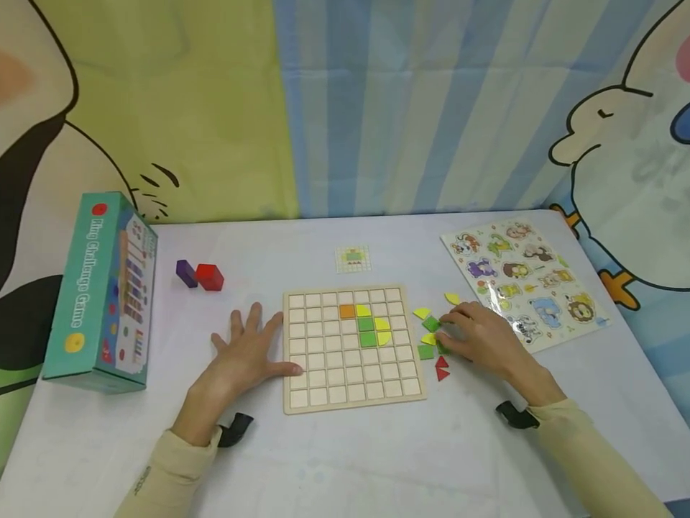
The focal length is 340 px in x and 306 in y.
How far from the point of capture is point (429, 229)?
0.723 metres

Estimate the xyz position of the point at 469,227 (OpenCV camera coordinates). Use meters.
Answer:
(0.272, -0.075, 0.725)

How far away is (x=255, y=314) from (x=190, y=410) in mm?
188

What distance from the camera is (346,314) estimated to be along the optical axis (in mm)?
595

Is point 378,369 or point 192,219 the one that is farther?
point 192,219

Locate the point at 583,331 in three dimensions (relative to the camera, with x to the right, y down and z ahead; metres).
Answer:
(0.438, 0.147, 0.597)

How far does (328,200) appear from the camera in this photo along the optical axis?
0.687 meters

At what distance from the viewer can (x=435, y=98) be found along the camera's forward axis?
1.714ft

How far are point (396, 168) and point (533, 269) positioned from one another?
0.361m

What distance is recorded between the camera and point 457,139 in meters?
0.597

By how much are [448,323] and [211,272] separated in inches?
16.33

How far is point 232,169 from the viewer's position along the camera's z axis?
2.008 ft

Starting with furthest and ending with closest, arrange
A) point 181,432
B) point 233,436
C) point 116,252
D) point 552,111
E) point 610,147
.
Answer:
point 610,147, point 552,111, point 116,252, point 233,436, point 181,432

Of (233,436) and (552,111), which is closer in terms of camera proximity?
(233,436)

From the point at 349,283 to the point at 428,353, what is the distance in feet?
0.645

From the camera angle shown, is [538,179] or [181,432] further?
[538,179]

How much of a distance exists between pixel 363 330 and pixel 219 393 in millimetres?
254

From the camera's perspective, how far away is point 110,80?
17.29 inches

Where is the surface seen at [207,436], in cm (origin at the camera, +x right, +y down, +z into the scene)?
(-16.0, 22.9, 40.0)

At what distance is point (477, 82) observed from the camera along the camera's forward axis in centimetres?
51.3

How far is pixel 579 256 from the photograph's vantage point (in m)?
0.695

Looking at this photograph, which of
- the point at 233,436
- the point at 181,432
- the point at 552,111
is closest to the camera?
the point at 181,432

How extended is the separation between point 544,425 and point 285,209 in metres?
0.594
